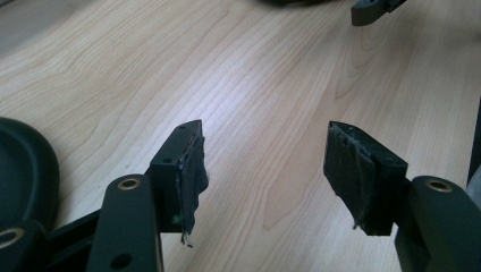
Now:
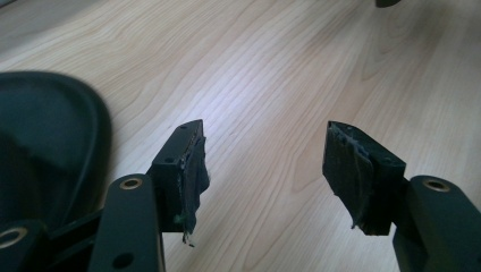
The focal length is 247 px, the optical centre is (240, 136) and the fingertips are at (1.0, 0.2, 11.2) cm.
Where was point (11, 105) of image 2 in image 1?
out of view
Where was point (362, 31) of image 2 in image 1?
[335, 44]
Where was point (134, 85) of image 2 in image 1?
[88, 121]
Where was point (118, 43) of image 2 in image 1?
[70, 74]
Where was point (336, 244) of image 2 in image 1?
out of view
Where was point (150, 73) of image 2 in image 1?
[106, 106]
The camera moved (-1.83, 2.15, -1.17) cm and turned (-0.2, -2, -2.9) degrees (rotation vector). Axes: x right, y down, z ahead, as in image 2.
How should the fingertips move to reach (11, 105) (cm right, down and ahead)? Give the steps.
In image 1: out of view, so can't triangulate
Depth by eye ≈ 14.9 cm
Right of the camera = (x - centre x) × depth / focal length = (11 - 240) × 14.9 / 247 = -13.8 cm
Down from the camera = (y - centre y) × depth / focal length = (105 - 136) × 14.9 / 247 = -1.9 cm
Offset = (right, down, depth) - fingertips = (-13.8, -1.9, 14.9) - (1.0, 0.2, 11.2) = (-14.8, -2.1, 3.7) cm
If I closed now, would that point be between the fingertips? no
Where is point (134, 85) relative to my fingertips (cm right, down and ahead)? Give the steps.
In image 1: (88, 121)
Lens distortion: small
Without the rotation = (88, 121) rotated by (0.2, 2, 2.9) degrees = (101, 113)
Parallax in x = 101 - 134 = -33 px
Pixels from centre = 101 - 240 = -139 px
Depth = (focal length × move right - pixels from centre × move ahead) / parallax = (247 × (-1.83) - (-139) × (-1.17)) / (-33) = (-452.01 - 162.63) / (-33) = -614.64 / (-33) = 18.6 cm
Right of the camera = (x - centre x) × depth / focal length = (134 - 240) × 18.6 / 247 = -8.0 cm
Down from the camera = (y - centre y) × depth / focal length = (85 - 136) × 18.6 / 247 = -3.8 cm
Offset = (right, down, depth) - fingertips = (-8.0, -3.8, 18.6) - (1.0, 0.2, 11.2) = (-9.0, -4.0, 7.4) cm
If I closed now, would that point be between the fingertips? no
